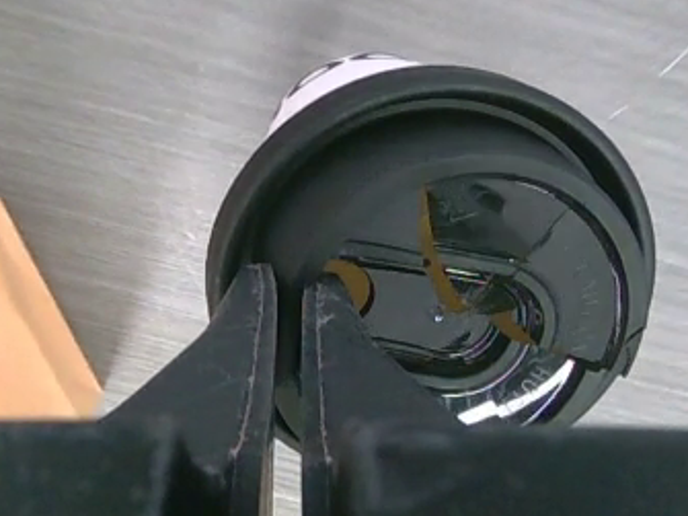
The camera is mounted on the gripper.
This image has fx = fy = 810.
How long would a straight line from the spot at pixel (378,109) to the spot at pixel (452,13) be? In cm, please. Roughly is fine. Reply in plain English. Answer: Looks like 26 cm.
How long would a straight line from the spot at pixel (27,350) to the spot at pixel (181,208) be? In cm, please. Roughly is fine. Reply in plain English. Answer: Looks like 10 cm.
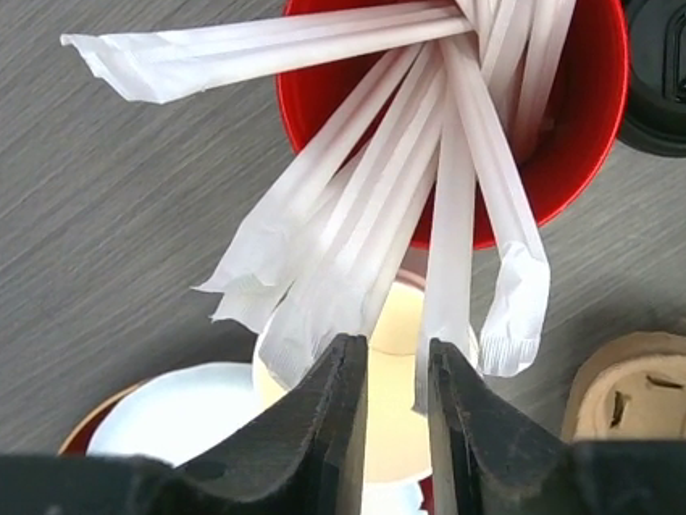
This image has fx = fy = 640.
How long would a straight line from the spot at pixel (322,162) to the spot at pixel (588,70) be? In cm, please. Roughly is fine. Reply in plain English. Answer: Looks like 9 cm.
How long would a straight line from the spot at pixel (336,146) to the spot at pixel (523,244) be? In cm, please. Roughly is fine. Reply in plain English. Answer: Looks like 8 cm.
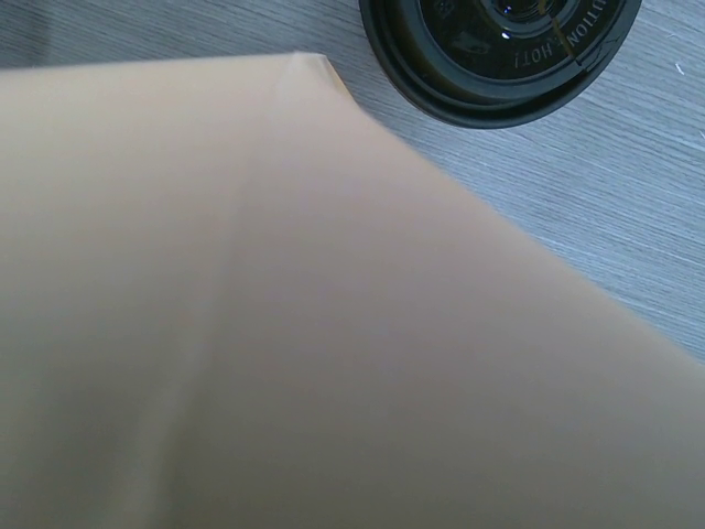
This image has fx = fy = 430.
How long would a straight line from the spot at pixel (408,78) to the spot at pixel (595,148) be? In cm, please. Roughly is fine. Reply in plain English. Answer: Looks like 18 cm.
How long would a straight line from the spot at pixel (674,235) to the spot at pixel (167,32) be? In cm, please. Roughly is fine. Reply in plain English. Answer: Looks like 33 cm.
